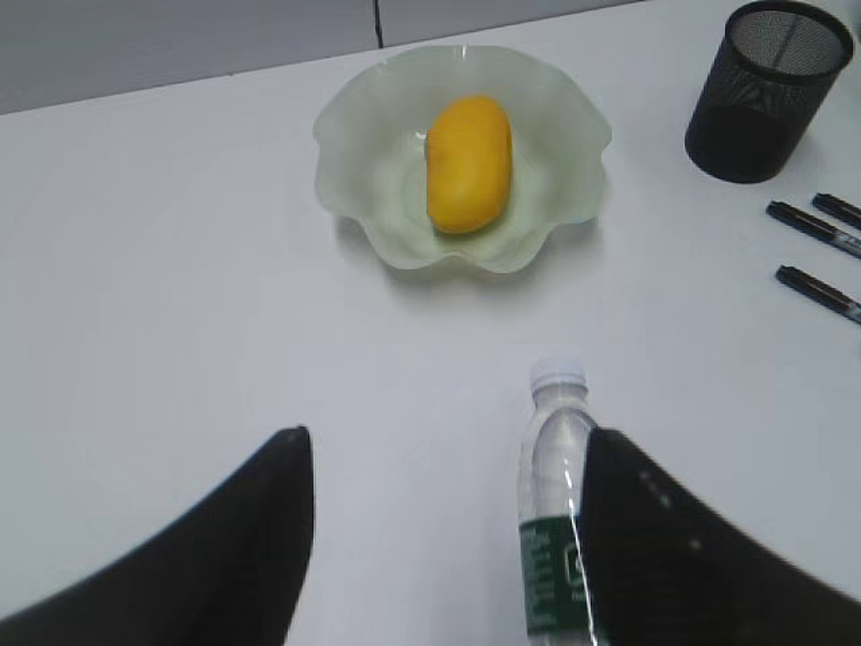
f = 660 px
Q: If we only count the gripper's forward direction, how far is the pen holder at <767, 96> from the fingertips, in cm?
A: 35.6 centimetres
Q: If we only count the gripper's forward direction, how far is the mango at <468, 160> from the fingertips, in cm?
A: 36.0 centimetres
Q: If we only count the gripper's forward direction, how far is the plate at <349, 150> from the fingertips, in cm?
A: 39.8 centimetres
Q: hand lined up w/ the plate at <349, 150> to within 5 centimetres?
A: no
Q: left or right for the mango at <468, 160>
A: right
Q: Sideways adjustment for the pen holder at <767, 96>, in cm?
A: 21.6 centimetres to the right
